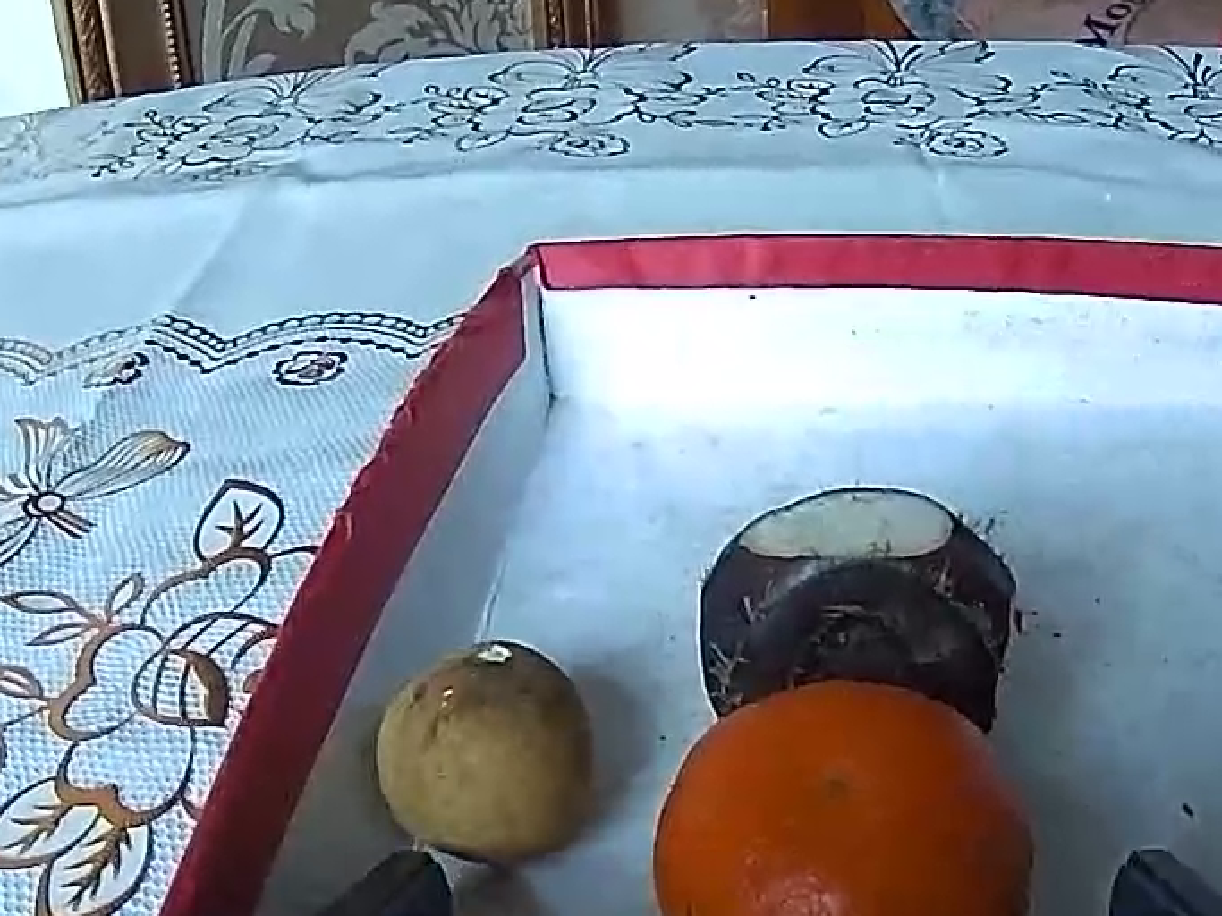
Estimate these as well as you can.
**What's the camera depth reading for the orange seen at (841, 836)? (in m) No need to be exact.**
0.14 metres

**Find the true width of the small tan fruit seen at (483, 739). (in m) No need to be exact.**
0.03 metres

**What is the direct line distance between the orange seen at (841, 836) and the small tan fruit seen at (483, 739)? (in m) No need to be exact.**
0.05 metres

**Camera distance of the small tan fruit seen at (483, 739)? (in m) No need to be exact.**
0.16 metres

